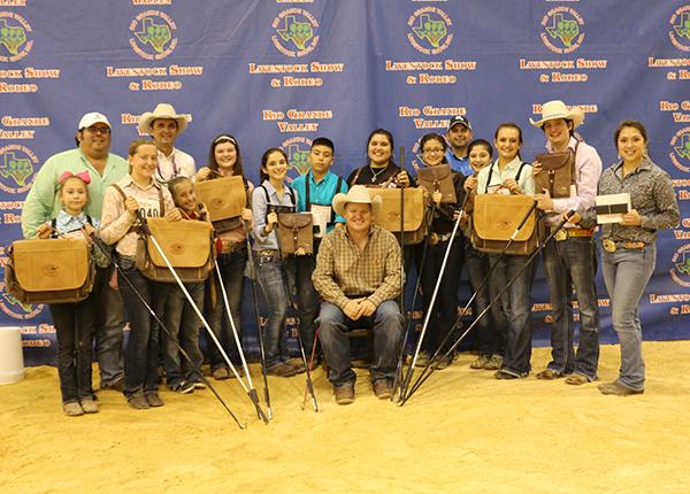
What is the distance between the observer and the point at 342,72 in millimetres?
5984

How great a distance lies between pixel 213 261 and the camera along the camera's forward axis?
4.60 m

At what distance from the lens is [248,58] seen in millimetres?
5945

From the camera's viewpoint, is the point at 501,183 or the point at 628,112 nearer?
the point at 501,183

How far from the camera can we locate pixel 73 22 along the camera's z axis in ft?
19.2

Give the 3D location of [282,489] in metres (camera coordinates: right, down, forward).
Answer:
(-0.27, 1.06, 3.12)

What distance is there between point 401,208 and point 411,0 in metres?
2.23

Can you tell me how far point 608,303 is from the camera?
20.6 ft

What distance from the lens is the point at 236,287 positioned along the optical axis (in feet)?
17.4

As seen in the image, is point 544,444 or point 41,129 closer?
point 544,444

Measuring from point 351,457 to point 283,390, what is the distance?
1520mm

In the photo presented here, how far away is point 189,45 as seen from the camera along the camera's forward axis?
19.4ft

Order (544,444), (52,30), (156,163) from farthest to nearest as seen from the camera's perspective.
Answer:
(52,30) > (156,163) > (544,444)

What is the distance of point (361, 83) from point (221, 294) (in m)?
2.13

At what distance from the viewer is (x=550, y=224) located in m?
4.83

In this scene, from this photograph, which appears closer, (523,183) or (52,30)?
(523,183)

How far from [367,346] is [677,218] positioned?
259 centimetres

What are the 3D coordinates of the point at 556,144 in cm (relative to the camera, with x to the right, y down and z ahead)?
(143, -70, 484)

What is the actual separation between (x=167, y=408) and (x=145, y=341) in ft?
1.47

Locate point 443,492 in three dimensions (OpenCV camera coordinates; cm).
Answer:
(42, 104, 303)

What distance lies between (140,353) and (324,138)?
82.7 inches

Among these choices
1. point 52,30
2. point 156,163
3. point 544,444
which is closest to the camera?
point 544,444

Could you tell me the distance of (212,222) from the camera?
505 cm
